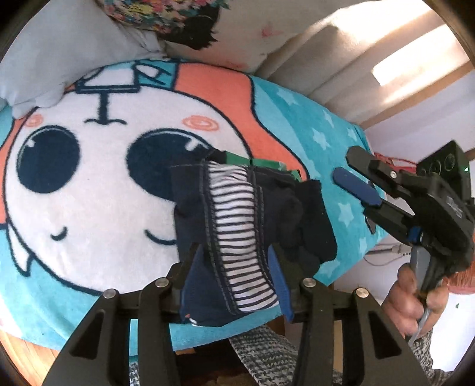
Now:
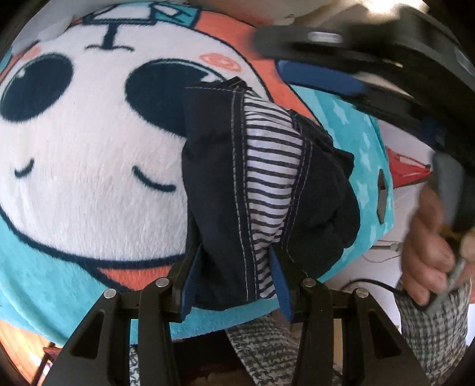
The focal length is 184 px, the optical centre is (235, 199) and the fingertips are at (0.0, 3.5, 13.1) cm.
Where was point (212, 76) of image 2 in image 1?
[195, 140]
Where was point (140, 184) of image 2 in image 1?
[151, 242]
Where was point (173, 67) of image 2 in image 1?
[162, 138]
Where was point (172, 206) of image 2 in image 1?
[175, 255]
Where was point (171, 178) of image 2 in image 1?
[173, 235]
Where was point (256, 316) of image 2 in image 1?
[250, 328]
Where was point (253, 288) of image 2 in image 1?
[235, 306]
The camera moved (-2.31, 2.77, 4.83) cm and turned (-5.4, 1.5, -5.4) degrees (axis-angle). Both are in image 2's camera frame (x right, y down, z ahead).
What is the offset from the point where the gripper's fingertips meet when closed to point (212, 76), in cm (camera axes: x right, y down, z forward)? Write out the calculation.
In image 1: (195, 140)
Lens distortion: too large to triangulate
Estimated depth ≈ 15.0 cm
Right of the camera ≈ -2.3 cm
Down from the camera ≈ -12.2 cm
Offset = (right, down, depth) - fingertips = (-2.3, -12.2, 15.0) - (0.0, 3.5, 13.1) = (-2.3, -15.7, 1.9) cm
Would the fingertips close on that exact spot? no
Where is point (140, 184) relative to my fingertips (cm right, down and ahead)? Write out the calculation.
In image 1: (151, 242)
Lens distortion: too large to triangulate
Estimated depth ≈ 11.1 cm
Right of the camera ≈ -6.4 cm
Down from the camera ≈ -1.0 cm
Offset = (right, down, depth) - fingertips = (-6.4, -1.0, 11.1) - (0.0, 3.5, 13.1) = (-6.4, -4.5, -2.0) cm
Would the fingertips close on that exact spot? no
